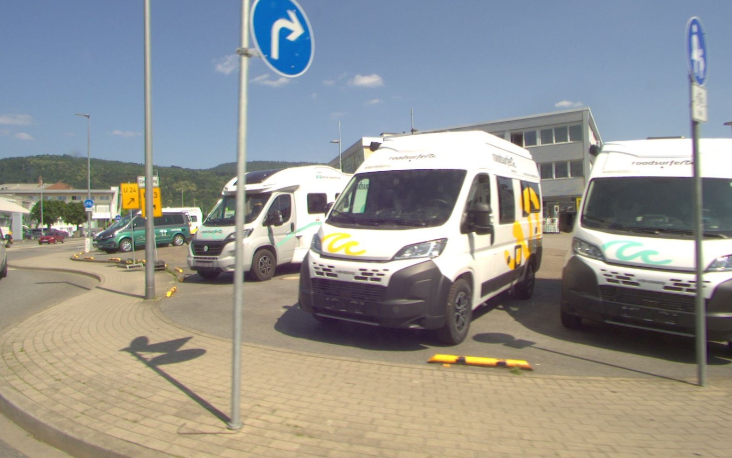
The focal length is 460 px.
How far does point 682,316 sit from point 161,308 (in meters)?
7.18

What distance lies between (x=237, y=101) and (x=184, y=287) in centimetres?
792

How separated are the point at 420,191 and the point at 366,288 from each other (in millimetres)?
3853

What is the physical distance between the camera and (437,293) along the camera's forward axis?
189 inches

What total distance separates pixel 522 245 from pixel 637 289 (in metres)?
2.42

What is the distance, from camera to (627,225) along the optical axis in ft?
19.2

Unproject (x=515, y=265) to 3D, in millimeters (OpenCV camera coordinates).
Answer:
(2286, 542, 7081)

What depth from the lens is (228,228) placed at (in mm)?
10528

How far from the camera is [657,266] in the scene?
5160mm

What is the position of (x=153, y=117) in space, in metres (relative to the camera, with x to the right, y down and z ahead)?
(-4.08, -2.05, 8.67)

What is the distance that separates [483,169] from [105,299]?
748cm

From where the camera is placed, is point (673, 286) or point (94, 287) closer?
point (673, 286)

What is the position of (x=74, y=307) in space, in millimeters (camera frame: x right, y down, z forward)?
(-5142, 1328, 8003)

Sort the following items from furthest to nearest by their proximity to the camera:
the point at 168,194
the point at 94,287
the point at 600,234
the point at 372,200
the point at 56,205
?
1. the point at 56,205
2. the point at 168,194
3. the point at 94,287
4. the point at 372,200
5. the point at 600,234

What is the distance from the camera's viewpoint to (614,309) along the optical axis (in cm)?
522

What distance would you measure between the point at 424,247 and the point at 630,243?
98.3 inches

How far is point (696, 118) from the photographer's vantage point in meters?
4.14

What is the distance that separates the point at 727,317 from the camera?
15.5ft

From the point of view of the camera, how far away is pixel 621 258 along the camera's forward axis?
17.6 ft

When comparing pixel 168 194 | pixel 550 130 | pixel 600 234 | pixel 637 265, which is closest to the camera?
pixel 637 265

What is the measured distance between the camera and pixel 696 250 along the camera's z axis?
508 centimetres

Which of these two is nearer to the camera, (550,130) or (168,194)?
(168,194)

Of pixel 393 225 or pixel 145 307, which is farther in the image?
pixel 145 307
